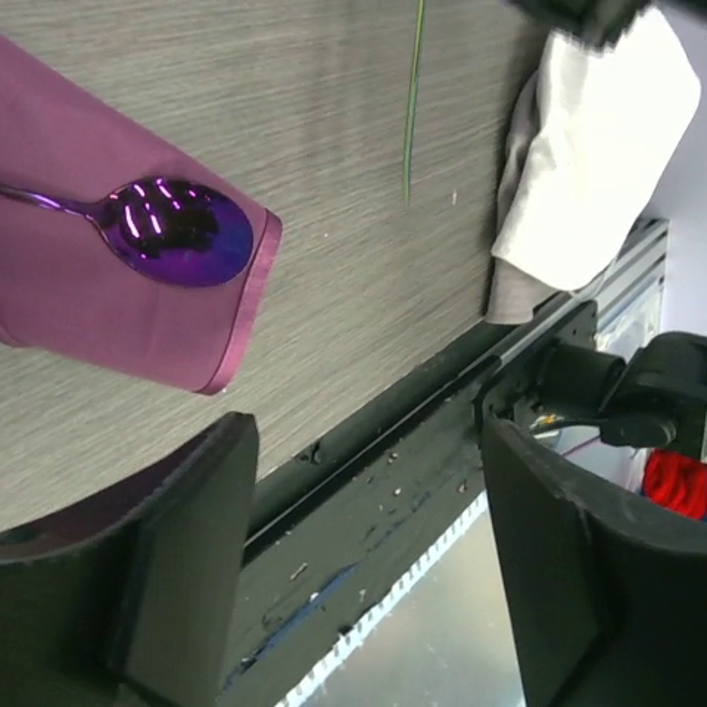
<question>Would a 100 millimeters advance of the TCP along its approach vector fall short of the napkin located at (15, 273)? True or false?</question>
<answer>False</answer>
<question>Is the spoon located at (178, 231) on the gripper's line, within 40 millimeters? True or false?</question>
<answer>False</answer>
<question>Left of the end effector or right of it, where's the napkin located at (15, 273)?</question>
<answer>Left</answer>
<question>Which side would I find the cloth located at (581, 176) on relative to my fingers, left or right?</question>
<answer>Right</answer>
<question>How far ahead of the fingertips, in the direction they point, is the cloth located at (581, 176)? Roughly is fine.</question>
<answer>283 millimeters</answer>
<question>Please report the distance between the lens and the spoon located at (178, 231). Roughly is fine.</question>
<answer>203 millimeters</answer>
